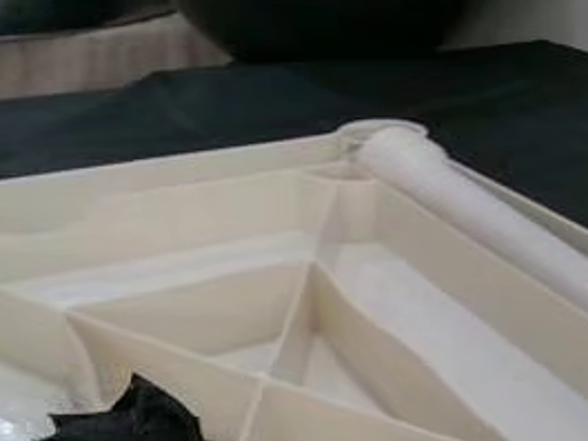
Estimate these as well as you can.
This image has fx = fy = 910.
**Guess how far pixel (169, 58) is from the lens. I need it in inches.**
I'd say 45.4 in.

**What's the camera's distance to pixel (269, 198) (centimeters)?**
Close to 49.3 cm.

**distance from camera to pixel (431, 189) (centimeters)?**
Looks like 45.7 cm.

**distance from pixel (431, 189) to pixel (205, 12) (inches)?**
That's roughly 21.4 in.

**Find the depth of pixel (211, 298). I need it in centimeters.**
It's 37.8 cm away.

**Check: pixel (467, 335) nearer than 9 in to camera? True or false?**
False.

